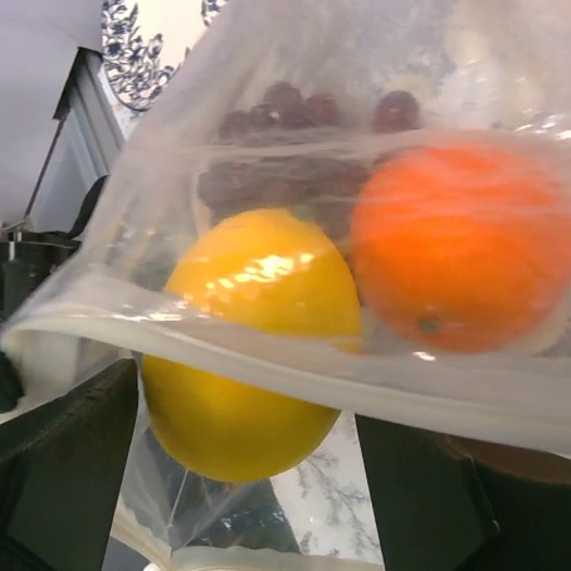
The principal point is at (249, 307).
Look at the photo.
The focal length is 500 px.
Operator: To reach the yellow lemon, what x, y, z offset in centimeters should be added to the fingertip position? Axes are the camera's: x right, y down, z forward.
Robot: (0.6, -2.8, -2.7)
